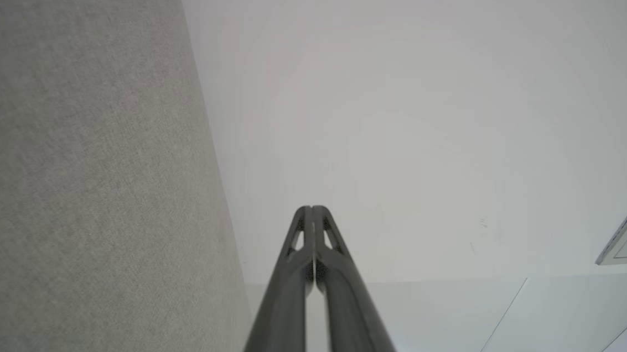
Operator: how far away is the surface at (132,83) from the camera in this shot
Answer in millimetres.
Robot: 215 millimetres
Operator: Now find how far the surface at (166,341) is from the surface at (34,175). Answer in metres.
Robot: 0.199 metres
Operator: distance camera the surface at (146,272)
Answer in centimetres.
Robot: 22.8 centimetres
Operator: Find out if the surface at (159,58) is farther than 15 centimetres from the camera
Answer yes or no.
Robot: yes
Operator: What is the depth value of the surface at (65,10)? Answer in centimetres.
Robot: 15.5 centimetres
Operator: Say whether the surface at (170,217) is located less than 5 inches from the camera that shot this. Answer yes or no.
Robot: no
